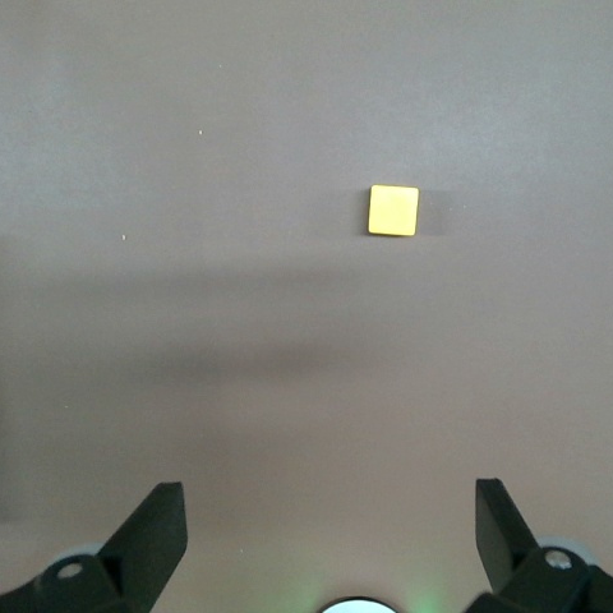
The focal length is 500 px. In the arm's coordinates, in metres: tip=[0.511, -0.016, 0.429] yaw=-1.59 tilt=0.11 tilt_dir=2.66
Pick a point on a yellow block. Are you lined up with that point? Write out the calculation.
Yellow block: pixel (392, 210)
Going straight down, the gripper lands at: (367, 281)
Gap right in the image ≈ 0.029 m
Gap up in the image ≈ 0.085 m
Image right, in the arm's axes = (cos(yaw), sin(yaw)) = (cos(-1.59), sin(-1.59)) = (-0.019, -1.000)
Image up, in the arm's axes = (-sin(yaw), cos(yaw)) = (1.000, -0.019)
Move = gap right * image right + gap up * image up = 0.029 * (-0.019, -1.000) + 0.085 * (1.000, -0.019) = (0.084, -0.031) m
Goal = tip + move = (0.511, -0.016) + (0.084, -0.031) = (0.595, -0.047) m
Distance to move = sqrt(0.084^2 + (-0.031)^2) = 0.090 m
Lined up (within 0.02 m)? 0.090 >= 0.02, so no
